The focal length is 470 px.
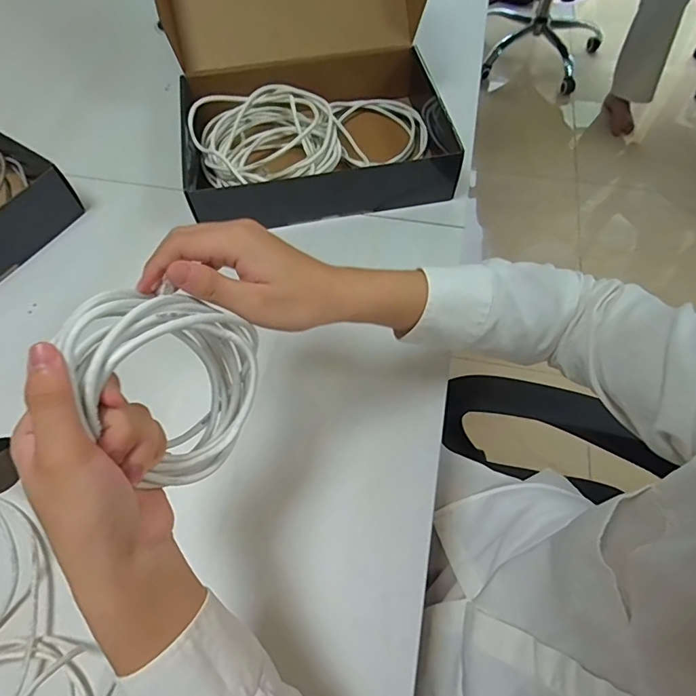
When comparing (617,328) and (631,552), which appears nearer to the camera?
(631,552)

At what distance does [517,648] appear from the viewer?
385 millimetres

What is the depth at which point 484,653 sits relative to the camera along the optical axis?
0.40 meters

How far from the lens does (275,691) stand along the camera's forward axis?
28.7 centimetres

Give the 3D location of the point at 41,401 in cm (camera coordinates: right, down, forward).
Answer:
(-14.6, 2.5, 22.2)

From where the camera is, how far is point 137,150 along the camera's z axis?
0.70m

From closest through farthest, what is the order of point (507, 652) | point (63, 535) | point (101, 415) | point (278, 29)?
point (63, 535) → point (101, 415) → point (507, 652) → point (278, 29)

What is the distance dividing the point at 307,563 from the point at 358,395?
16.9 cm

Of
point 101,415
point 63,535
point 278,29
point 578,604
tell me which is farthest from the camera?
point 278,29

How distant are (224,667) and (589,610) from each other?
24.7cm

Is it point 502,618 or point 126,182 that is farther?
point 126,182

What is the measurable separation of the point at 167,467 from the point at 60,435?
0.08 metres

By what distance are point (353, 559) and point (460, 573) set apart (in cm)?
15.5

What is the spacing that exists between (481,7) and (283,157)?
1.726 feet

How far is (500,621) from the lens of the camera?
1.327 feet

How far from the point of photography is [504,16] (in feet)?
6.35

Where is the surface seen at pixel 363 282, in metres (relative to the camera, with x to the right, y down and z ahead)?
(0.012, -0.048, 0.345)

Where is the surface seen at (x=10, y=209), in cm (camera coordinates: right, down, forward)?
(-50.6, -20.8, 69.8)

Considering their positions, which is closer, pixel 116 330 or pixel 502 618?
pixel 116 330

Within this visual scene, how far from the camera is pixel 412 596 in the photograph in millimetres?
423

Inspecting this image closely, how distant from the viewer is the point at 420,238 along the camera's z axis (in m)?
0.62

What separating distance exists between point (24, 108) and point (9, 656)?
70.5 cm

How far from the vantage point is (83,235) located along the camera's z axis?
617 mm
